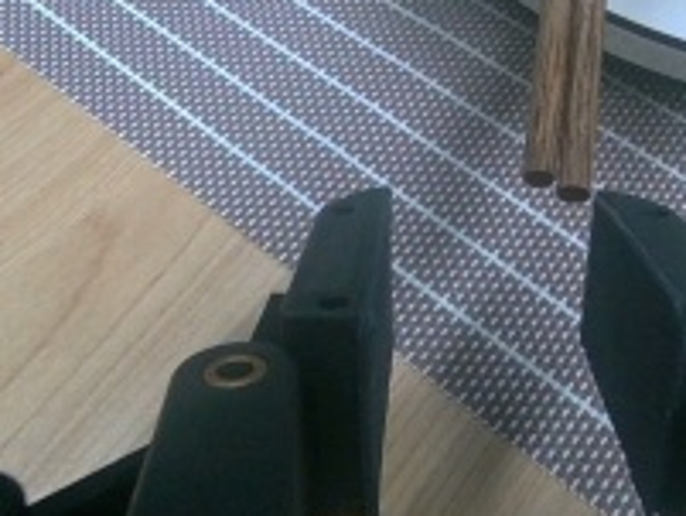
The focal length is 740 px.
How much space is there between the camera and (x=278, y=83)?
0.160 m

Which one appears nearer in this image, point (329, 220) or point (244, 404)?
point (244, 404)

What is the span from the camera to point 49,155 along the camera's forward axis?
156 millimetres

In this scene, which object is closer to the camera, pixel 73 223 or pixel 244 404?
pixel 244 404

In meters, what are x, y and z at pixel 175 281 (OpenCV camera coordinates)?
(-0.030, 0.004, 0.140)

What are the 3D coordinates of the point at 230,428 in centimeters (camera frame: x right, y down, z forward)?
(-0.9, 1.5, 6.5)

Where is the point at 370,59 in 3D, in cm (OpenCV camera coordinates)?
(0.6, -4.3, 16.0)

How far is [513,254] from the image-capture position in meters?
0.136

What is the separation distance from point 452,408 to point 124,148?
0.277 ft

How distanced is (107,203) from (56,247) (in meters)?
0.012

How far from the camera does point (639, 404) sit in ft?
0.266

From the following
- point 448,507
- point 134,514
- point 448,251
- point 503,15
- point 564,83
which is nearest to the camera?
point 134,514

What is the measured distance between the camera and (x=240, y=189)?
14.8cm

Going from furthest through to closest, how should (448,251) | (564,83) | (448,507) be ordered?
(448,251)
(448,507)
(564,83)

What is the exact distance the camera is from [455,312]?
0.434ft

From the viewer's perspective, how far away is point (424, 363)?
0.128 m

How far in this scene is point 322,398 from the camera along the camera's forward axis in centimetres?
7.7

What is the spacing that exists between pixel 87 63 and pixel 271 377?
0.393 ft

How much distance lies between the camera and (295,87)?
159 mm

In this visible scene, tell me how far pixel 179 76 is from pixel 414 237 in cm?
6.4

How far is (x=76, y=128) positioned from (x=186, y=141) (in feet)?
0.078

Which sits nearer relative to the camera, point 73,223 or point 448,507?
point 448,507

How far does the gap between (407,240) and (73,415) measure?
0.065 metres
